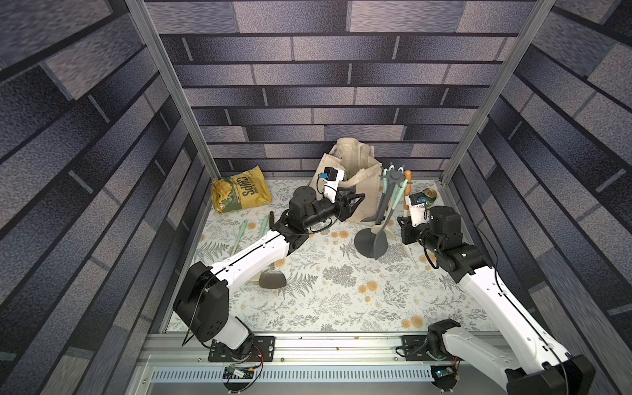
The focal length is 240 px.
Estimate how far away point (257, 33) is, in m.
0.78
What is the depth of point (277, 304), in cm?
84.4
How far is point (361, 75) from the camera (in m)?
0.89
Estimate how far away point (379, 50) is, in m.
0.83
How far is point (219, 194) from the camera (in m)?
1.05
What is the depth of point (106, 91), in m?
0.61
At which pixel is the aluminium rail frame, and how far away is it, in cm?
(355, 366), 75.3 cm
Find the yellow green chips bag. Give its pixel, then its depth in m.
(250, 188), 1.097 m
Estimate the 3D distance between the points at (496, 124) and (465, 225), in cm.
45.5
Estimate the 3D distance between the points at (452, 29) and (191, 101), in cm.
96.8
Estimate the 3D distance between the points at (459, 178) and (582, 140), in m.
0.56
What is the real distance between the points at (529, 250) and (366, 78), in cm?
80.6
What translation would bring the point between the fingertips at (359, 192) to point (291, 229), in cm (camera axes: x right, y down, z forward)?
-19.2, 9.8, -10.9
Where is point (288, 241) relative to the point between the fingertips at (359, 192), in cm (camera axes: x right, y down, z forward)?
-19.6, 12.2, -14.2
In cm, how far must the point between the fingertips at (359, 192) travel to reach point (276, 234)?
28.5
